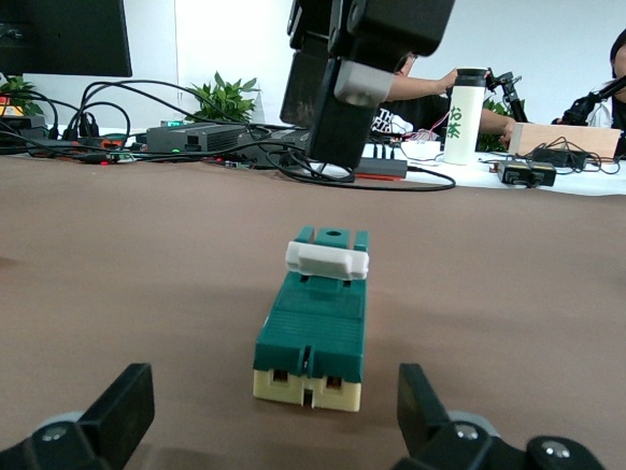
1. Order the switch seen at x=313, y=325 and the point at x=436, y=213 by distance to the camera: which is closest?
The switch seen at x=313, y=325
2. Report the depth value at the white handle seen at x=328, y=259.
19 cm
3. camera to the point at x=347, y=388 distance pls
17 cm
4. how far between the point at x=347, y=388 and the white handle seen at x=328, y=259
6 cm
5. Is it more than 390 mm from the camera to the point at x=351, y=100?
No
